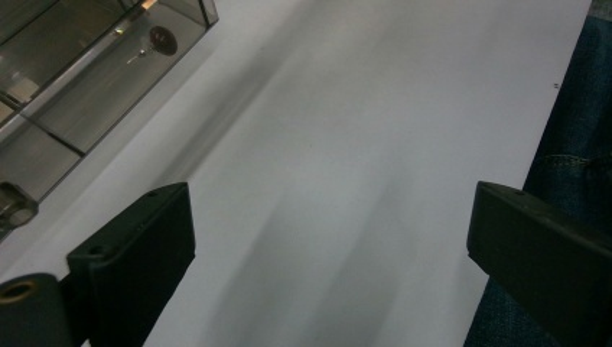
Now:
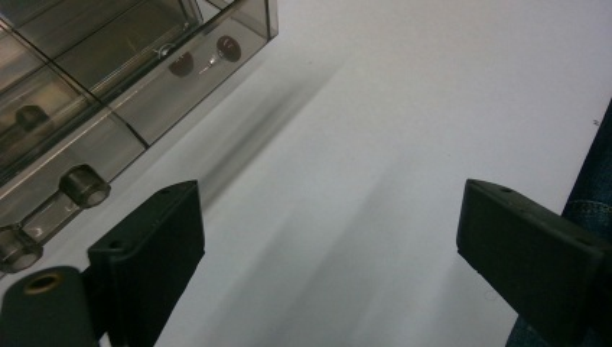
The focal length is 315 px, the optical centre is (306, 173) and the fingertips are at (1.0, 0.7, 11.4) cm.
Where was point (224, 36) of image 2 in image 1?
[156, 27]
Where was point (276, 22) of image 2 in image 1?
[213, 6]
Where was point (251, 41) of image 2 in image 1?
[188, 29]
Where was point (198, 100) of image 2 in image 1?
[136, 98]
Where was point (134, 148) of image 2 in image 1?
[67, 157]
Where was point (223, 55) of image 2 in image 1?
[155, 48]
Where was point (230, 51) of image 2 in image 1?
[163, 43]
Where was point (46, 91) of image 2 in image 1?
out of view
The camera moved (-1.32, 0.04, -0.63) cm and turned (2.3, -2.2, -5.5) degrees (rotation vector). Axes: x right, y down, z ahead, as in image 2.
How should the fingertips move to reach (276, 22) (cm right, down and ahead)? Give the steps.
Same point in image 1: (213, 6)
Lens distortion: small
Corrected for the turn = (213, 6) rotated by (-2.3, 2.2, 5.5) degrees = (243, 16)
Disparity in x = 243 - 276 = -33 px
Pixels from centre = 243 - 306 = -63 px
Depth = (focal length * move right - pixels from centre * move ahead) / disparity = (315 * (-1.32) - (-63) * (-0.63)) / (-33) = (-415.8 - 39.69) / (-33) = -455.49 / (-33) = 13.8 cm
Right of the camera = (x - centre x) * depth / focal length = (276 - 306) * 13.8 / 315 = -1.3 cm
Down from the camera = (y - centre y) * depth / focal length = (22 - 173) * 13.8 / 315 = -6.6 cm
Offset = (right, down, depth) - fingertips = (-1.3, -6.6, 13.8) - (1.0, 0.7, 11.4) = (-2.3, -7.3, 2.4) cm
Between the fingers? no
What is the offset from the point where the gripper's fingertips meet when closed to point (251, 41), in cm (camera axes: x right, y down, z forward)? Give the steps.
Same point in image 1: (188, 29)
Lens distortion: small
Corrected for the turn = (188, 29) rotated by (-2.3, 2.2, 5.5) degrees = (217, 36)
Disparity in x = 217 - 251 = -34 px
Pixels from centre = 217 - 306 = -89 px
Depth = (focal length * move right - pixels from centre * move ahead) / disparity = (315 * (-1.32) - (-89) * (-0.63)) / (-34) = (-415.8 - 56.07) / (-34) = -471.87 / (-34) = 13.9 cm
Right of the camera = (x - centre x) * depth / focal length = (251 - 306) * 13.9 / 315 = -2.4 cm
Down from the camera = (y - centre y) * depth / focal length = (41 - 173) * 13.9 / 315 = -5.8 cm
Offset = (right, down, depth) - fingertips = (-2.4, -5.8, 13.9) - (1.0, 0.7, 11.4) = (-3.4, -6.5, 2.5) cm
Between the fingers? no
